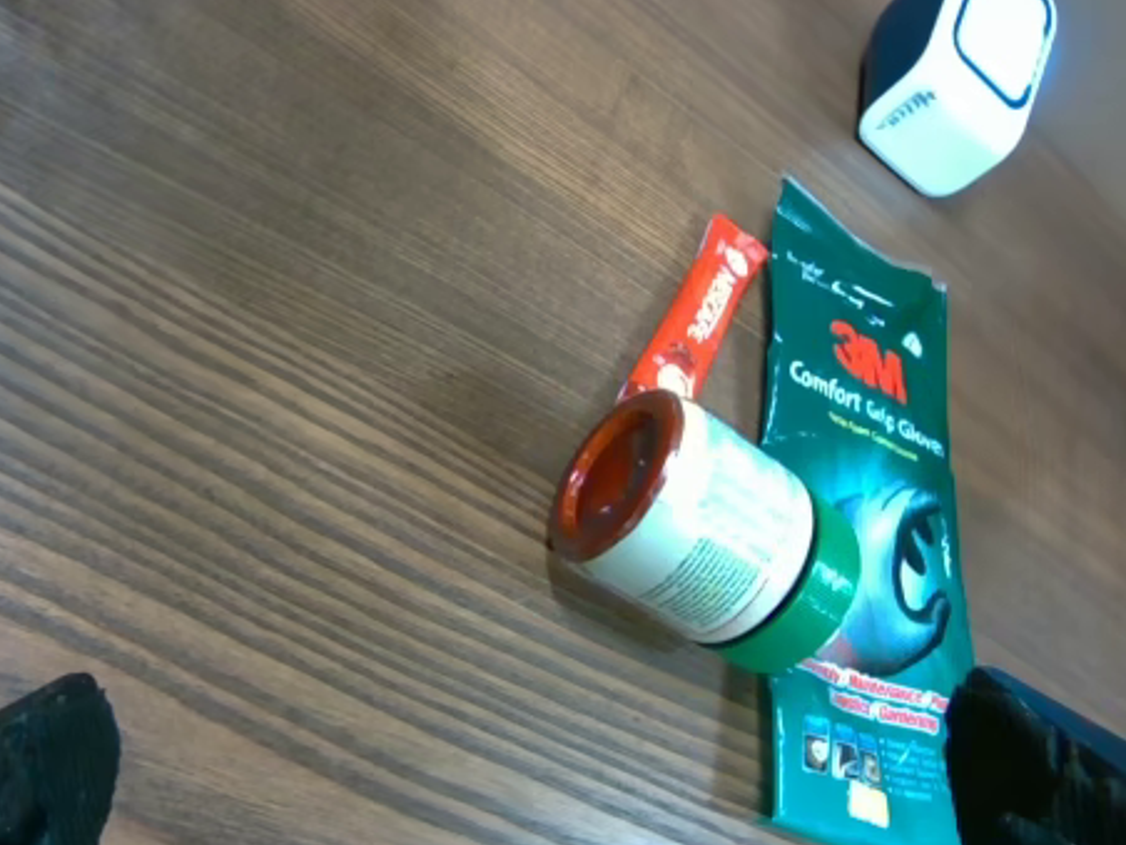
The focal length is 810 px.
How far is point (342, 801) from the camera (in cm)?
21.8
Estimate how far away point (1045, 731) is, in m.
0.077
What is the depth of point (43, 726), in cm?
8.1
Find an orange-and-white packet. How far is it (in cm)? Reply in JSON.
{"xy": [678, 355], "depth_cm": 32.9}
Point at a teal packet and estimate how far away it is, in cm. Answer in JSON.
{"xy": [858, 357], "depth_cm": 38.9}
